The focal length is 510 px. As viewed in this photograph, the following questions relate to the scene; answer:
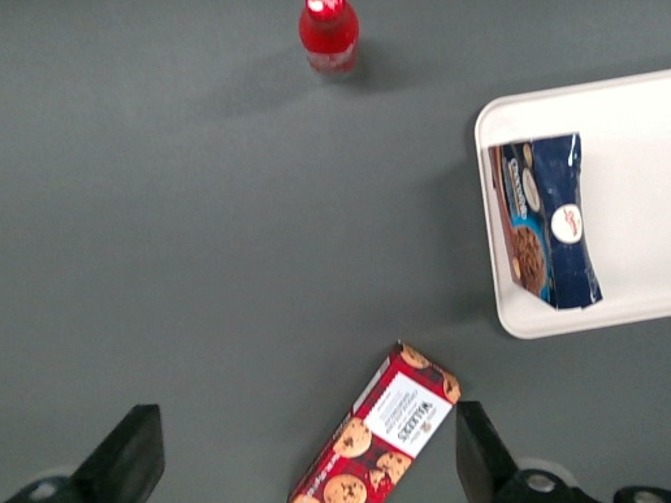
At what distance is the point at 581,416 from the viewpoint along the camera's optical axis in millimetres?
589

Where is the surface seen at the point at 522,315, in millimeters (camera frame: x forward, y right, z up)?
(570, 212, -72)

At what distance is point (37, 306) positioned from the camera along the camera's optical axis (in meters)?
0.58

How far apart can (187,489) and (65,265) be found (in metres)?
0.30

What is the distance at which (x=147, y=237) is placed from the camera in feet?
1.86

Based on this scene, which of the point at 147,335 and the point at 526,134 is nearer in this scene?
the point at 526,134

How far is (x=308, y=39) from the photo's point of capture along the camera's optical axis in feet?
1.34

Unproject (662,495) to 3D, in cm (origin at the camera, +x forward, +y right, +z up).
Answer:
(9.4, 6.1, -4.6)

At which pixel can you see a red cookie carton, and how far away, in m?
[373,456], 0.545 m

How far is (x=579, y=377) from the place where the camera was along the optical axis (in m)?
0.58

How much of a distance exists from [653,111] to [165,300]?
0.58 metres

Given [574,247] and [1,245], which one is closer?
[574,247]

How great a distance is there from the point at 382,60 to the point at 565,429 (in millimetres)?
473

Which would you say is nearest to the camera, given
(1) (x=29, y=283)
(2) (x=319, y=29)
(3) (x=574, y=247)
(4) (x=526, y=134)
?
(2) (x=319, y=29)

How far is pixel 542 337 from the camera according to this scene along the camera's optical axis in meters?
0.58

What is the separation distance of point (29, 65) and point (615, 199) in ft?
2.15

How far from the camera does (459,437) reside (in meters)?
0.14

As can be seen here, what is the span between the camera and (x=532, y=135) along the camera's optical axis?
1.774ft
